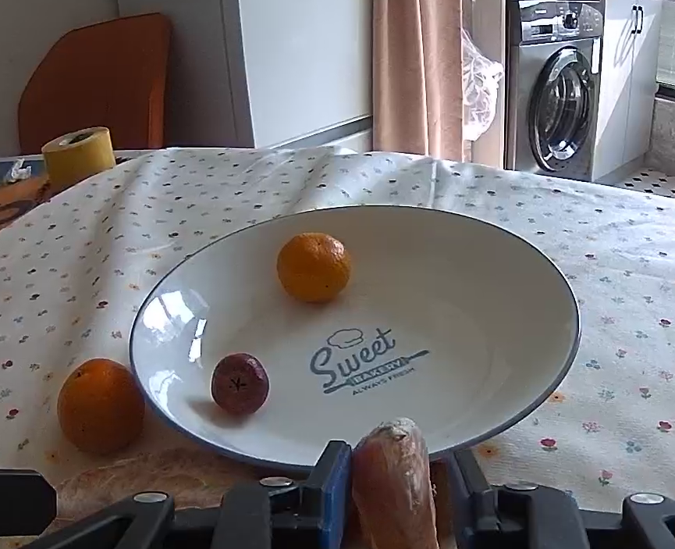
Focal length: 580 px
Can you tell how far the white plate located at (466,304) is from the camera? Roughly is fine. approximately 304 millimetres
Can you tell how far the small dark red fruit located at (239,382) is from the camera? Roughly is fine. approximately 248 millimetres
Can you tell how far the orange fruit segment located at (399,530) is from the camera? Roughly is fine. approximately 114 millimetres
